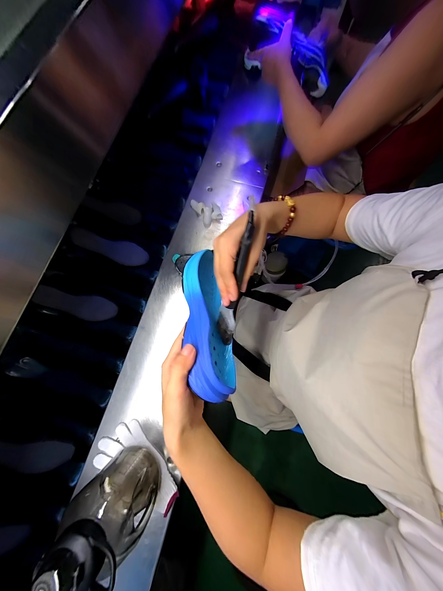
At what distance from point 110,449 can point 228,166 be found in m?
0.919

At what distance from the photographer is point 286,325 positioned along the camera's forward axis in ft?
1.063

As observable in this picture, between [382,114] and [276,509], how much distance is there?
0.748m

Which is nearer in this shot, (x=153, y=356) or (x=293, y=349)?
(x=293, y=349)

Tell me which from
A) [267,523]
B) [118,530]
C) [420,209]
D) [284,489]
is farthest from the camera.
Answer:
[284,489]

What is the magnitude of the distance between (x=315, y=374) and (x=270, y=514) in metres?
0.189

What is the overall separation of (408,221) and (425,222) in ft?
0.074

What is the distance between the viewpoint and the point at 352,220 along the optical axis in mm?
277

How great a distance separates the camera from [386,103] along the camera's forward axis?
15.41 inches

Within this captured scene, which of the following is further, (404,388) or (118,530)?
(118,530)

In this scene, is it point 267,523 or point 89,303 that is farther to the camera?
point 89,303

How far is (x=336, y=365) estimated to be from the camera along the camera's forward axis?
194mm

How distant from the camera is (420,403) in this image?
5.72 inches

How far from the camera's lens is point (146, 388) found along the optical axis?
49.0 centimetres

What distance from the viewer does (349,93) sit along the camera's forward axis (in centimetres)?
39.5

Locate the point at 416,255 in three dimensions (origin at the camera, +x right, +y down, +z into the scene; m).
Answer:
(0.193, -0.040, 0.186)

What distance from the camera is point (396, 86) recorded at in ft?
1.211

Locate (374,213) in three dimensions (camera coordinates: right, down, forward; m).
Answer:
(0.195, -0.105, 0.239)

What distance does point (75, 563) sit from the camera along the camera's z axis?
0.261 meters

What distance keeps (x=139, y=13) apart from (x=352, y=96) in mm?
652

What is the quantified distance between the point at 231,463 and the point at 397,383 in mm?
224

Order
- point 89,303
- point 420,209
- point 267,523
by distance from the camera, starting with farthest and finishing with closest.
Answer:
point 89,303, point 267,523, point 420,209

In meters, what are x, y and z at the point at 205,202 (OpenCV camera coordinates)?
(-0.054, -0.314, 0.630)
